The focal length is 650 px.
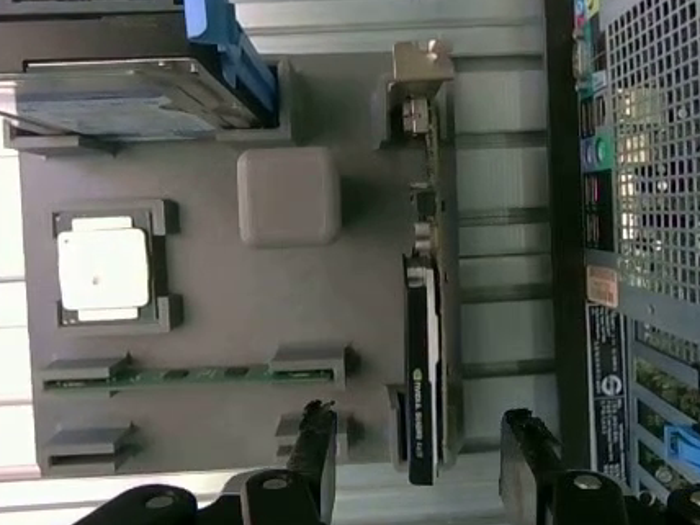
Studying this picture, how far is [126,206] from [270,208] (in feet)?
0.520

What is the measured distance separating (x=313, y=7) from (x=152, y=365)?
200 millimetres

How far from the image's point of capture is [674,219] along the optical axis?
220mm

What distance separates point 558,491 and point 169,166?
271mm

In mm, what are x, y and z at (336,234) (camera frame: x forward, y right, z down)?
(190, -4, -8)

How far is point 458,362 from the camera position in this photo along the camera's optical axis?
0.331m

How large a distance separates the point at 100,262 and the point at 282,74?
4.95 inches

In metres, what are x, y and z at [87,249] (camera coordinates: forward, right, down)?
(0.316, -0.125, -0.007)

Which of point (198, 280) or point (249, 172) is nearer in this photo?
point (249, 172)

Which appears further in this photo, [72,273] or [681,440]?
[72,273]

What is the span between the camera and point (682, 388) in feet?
0.800

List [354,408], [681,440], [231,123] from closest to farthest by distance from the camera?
[681,440] → [231,123] → [354,408]

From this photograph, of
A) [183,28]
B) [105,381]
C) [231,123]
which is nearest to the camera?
[183,28]

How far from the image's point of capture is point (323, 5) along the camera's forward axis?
1.066 ft

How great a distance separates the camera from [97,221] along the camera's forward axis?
31.7 cm

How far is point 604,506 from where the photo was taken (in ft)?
0.313

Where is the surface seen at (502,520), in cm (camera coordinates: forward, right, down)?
(34.2, 8.1, 13.7)

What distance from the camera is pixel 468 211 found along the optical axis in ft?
1.087

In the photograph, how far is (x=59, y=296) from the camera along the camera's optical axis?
0.319 metres

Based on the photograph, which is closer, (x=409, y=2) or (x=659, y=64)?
(x=659, y=64)

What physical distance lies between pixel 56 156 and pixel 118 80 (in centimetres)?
15.5

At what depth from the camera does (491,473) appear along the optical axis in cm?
34.1

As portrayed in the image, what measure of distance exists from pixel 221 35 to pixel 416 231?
116 mm
